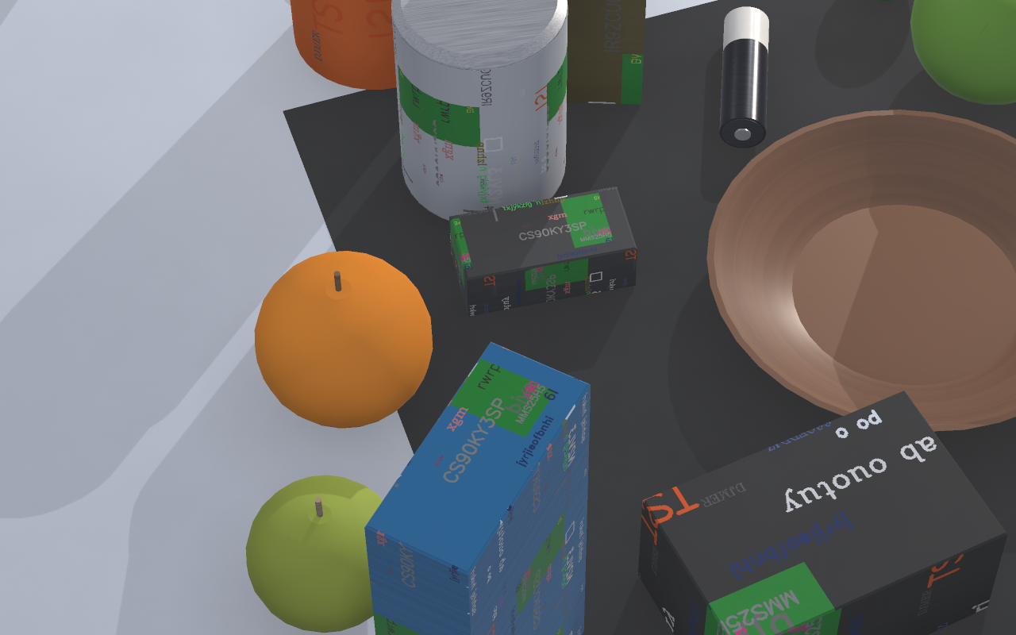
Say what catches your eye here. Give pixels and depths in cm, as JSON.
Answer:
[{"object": "box", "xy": [490, 510], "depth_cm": 82.0}, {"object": "plate", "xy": [877, 264], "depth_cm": 108.9}]

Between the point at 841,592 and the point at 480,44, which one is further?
the point at 480,44

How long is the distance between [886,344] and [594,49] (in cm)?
19.0

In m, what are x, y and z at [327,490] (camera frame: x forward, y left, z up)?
(0.960, 0.070, -0.067)

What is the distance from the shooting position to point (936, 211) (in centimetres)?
110.7

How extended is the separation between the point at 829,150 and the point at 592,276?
0.13 m

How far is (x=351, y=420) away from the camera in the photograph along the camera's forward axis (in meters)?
1.01

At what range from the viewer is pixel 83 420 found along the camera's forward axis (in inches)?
41.30

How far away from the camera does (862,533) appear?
94.5 centimetres

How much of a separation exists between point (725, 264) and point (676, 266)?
0.03m

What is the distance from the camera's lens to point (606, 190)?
3.566ft

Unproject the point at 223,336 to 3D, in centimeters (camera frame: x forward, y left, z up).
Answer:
(107.5, 12.3, -0.8)

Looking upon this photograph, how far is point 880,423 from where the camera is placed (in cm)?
97.5

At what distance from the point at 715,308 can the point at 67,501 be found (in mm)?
288

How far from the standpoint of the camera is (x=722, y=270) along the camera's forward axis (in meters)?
1.06

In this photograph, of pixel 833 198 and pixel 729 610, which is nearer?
pixel 729 610

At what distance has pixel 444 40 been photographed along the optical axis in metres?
1.03
